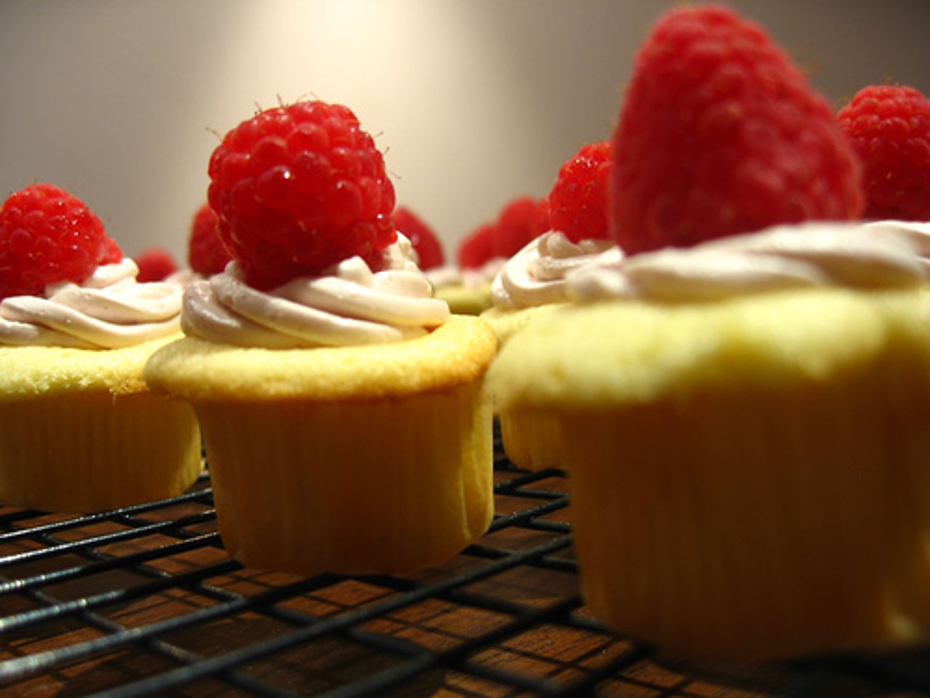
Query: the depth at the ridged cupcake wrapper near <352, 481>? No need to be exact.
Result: 16 cm.
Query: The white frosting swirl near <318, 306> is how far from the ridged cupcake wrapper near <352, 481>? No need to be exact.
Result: 2 cm.
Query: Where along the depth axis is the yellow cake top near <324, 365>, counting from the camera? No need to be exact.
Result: 16 cm.
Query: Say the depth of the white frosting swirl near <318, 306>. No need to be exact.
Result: 16 cm.
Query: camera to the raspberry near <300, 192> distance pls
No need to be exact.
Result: 16 cm.
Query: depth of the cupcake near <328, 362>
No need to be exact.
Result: 16 cm.
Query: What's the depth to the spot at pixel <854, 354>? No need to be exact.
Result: 13 cm.
